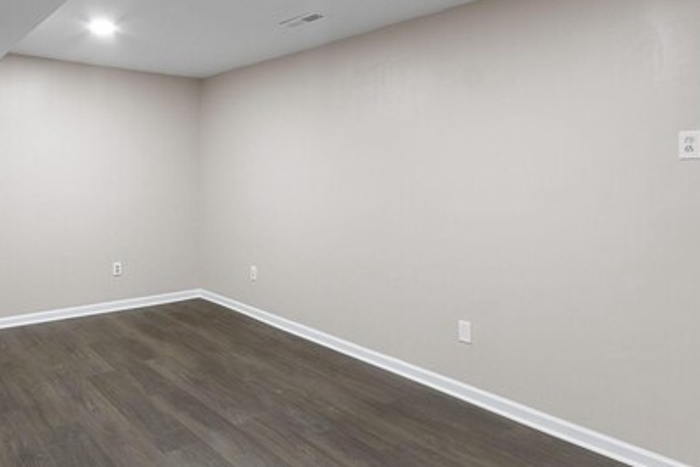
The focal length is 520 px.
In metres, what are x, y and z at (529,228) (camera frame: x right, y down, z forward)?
(0.94, -0.04, 3.00)

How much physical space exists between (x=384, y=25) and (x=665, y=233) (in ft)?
6.70

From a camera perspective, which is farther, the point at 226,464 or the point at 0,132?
the point at 0,132

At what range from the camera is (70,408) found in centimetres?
287

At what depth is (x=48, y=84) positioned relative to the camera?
4201 millimetres

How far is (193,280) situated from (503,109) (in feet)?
12.1

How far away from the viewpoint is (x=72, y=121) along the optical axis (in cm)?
438

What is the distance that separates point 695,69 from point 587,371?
1481 mm

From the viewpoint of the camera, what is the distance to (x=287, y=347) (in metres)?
4.10

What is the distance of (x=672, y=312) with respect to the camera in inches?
102

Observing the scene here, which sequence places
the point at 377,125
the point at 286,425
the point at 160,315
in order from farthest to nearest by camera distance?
the point at 160,315, the point at 377,125, the point at 286,425

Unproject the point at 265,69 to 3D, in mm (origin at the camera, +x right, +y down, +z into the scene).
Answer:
(-773, -1484, 4540)

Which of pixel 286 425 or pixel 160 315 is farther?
pixel 160 315

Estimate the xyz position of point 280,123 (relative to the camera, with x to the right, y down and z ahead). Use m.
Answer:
(-0.61, -0.96, 4.44)

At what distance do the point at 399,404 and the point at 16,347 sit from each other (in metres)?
2.89

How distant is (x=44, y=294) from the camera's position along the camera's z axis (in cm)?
437

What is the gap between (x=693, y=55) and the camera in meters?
2.44

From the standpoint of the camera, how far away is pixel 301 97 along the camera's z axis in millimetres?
4224

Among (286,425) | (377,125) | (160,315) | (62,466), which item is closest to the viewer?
(62,466)

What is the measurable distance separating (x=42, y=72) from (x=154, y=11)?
1937 millimetres

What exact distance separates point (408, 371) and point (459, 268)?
0.81m

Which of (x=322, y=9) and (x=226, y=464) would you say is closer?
(x=226, y=464)

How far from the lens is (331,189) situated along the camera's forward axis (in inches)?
159
